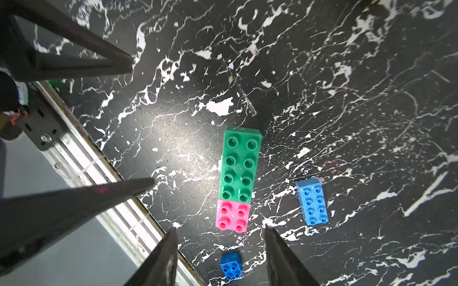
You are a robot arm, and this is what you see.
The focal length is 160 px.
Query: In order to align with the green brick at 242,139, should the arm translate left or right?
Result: right
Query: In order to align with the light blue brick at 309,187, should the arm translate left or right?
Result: right
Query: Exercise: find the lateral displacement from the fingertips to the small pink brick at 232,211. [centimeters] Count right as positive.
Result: 0.9
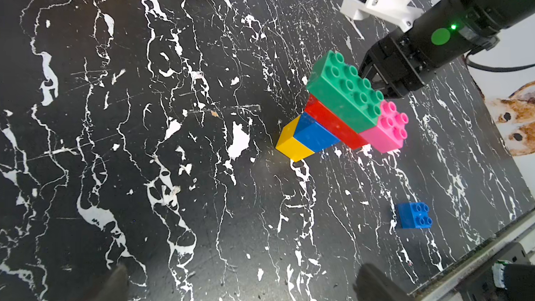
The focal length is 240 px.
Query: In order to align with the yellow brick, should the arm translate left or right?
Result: right
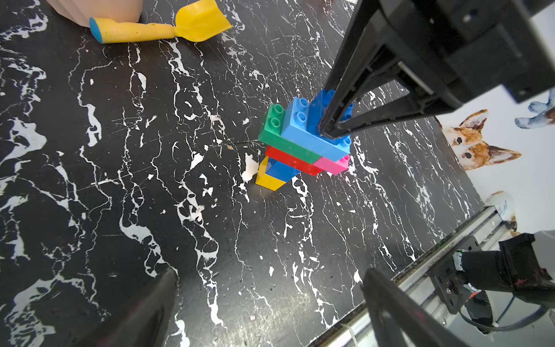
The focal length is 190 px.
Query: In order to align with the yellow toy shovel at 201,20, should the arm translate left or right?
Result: left
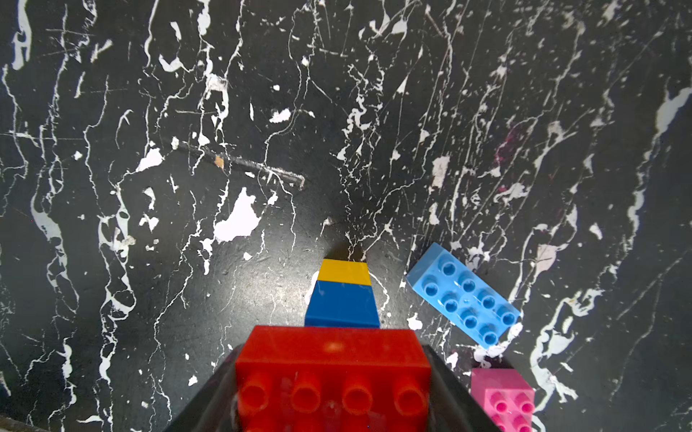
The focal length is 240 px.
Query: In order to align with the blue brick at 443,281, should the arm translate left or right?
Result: right
